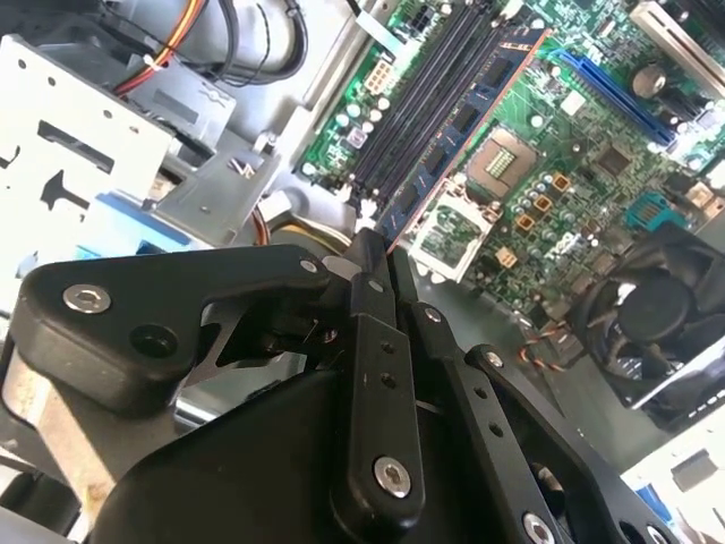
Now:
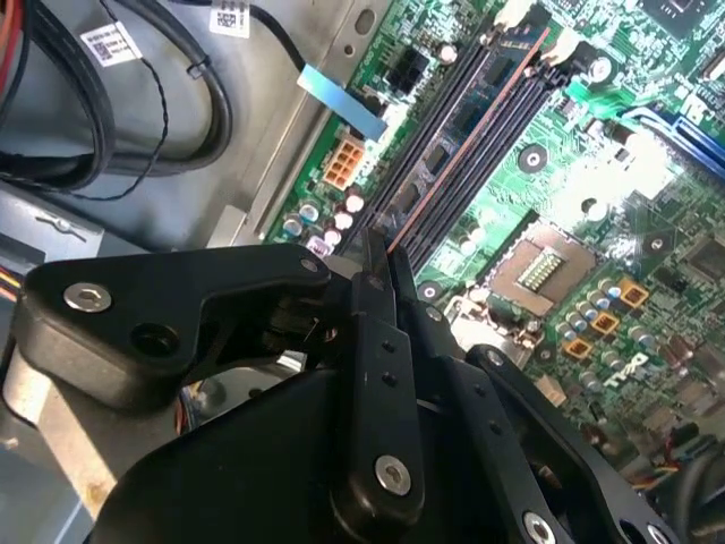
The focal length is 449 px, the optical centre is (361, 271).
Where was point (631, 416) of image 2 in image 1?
[564, 284]
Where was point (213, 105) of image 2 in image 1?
[296, 37]
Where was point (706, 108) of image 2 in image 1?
[602, 55]
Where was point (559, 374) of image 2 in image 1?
[513, 246]
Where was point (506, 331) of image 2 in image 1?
[477, 205]
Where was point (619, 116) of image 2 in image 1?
[548, 55]
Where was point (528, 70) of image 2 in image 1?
[493, 23]
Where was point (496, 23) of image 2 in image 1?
out of view
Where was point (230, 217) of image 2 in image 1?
[299, 115]
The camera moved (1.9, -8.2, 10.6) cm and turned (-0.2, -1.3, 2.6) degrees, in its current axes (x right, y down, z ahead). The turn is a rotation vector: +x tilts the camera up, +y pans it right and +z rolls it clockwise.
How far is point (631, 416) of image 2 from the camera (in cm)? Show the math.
In image 1: (564, 284)
Lens distortion: small
Corrected for the turn = (564, 284) rotated by (0.2, 1.3, -2.6) degrees = (577, 273)
Shift in y = 273 - 416 = -143 px
Pixels from centre = 273 - 271 = 2 px
Depth = (focal length * move down - pixels from centre * move ahead) / shift = (449 * (-8.2) - 2 * 10.6) / (-143) = (-3681.8 - 21.2) / (-143) = -3703 / (-143) = 25.9 cm
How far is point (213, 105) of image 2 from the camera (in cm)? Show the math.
In image 1: (296, 37)
Lens distortion: small
Corrected for the turn = (296, 37) rotated by (0.2, 1.3, -2.6) degrees = (296, 39)
Shift in x = 296 - 213 = 83 px
Pixels from centre = 296 - 361 = -65 px
Depth = (focal length * move right - pixels from centre * move ahead) / shift = (449 * 1.9 - (-65) * 10.6) / 83 = (853.1 - (-689)) / 83 = 1542.1 / 83 = 18.6 cm
